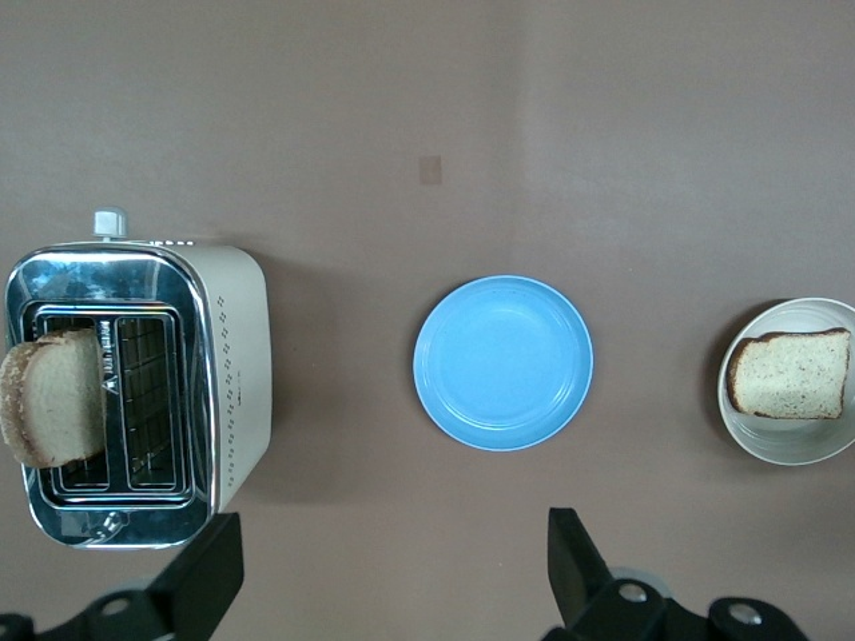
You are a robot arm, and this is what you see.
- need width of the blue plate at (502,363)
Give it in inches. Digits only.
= 7.8
